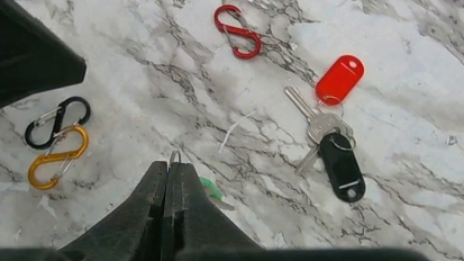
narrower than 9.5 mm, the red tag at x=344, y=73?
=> no
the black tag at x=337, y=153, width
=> about 21 mm
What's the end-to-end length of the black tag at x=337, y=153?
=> about 48 mm
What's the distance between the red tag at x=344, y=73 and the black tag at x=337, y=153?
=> about 64 mm
